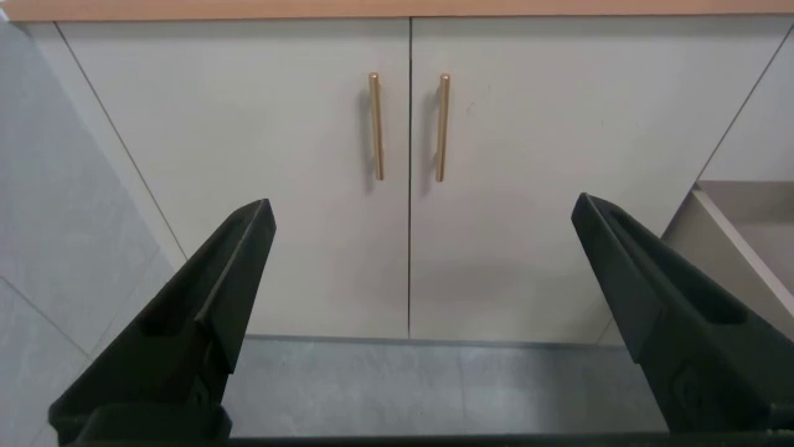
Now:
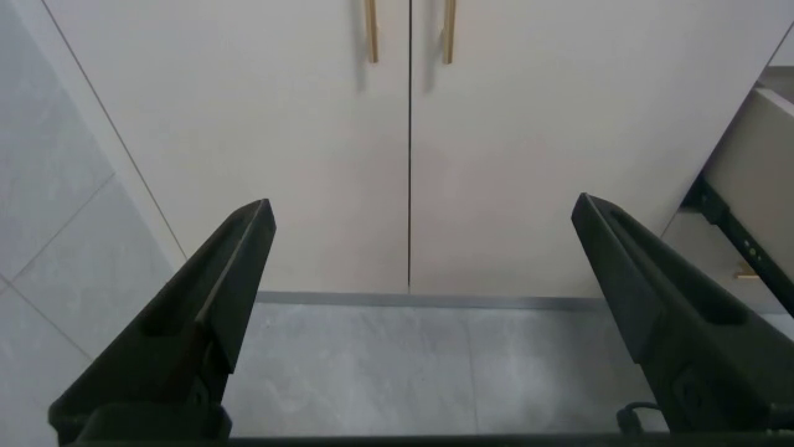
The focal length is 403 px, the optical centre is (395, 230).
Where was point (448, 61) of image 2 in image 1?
[440, 179]
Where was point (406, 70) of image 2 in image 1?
[406, 179]
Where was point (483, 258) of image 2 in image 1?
[473, 312]
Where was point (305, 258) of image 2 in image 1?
[319, 311]
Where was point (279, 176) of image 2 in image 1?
[298, 252]
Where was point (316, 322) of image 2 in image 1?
[327, 359]
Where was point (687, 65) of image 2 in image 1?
[637, 178]
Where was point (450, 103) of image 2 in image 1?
[443, 202]
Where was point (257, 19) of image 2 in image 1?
[284, 143]
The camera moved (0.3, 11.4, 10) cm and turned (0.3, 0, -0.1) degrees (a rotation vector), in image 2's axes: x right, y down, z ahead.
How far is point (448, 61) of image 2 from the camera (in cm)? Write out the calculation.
In image 1: (440, 179)
Lens distortion: small
Without the rotation = (440, 179) rotated by (-0.3, 0, 0.1) degrees = (440, 181)
Parallax in y = 181 - 61 = 120 px
Pixels from centre = 181 - 230 = -49 px
Depth = (focal length * move down - pixels from centre * move ahead) / parallax = (403 * 11.4 - (-49) * 10) / 120 = (4594.2 - (-490)) / 120 = 5084.2 / 120 = 42.4 cm
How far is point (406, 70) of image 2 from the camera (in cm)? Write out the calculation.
In image 1: (406, 179)
Lens distortion: small
Without the rotation = (406, 179) rotated by (-0.3, 0, 0.1) degrees = (406, 181)
Parallax in y = 181 - 70 = 111 px
Pixels from centre = 181 - 230 = -49 px
Depth = (focal length * move down - pixels from centre * move ahead) / parallax = (403 * 11.4 - (-49) * 10) / 111 = (4594.2 - (-490)) / 111 = 5084.2 / 111 = 45.8 cm
